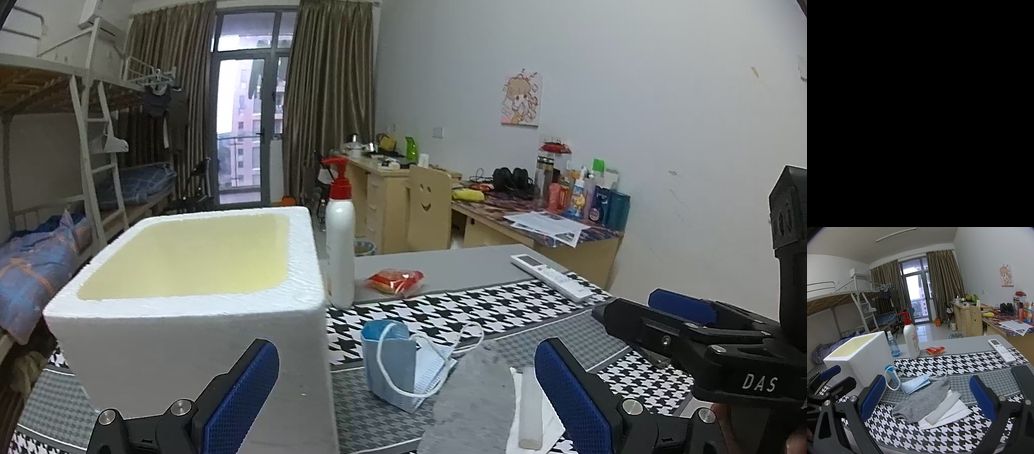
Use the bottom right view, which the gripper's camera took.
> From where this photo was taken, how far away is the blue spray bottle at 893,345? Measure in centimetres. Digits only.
49.1
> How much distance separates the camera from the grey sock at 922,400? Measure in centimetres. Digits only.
24.4
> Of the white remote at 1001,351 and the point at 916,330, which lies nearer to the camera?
white remote at 1001,351
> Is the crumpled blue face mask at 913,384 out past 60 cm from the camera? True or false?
False
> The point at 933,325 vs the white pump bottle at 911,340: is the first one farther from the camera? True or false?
True
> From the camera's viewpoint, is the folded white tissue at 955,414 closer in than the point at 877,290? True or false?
True
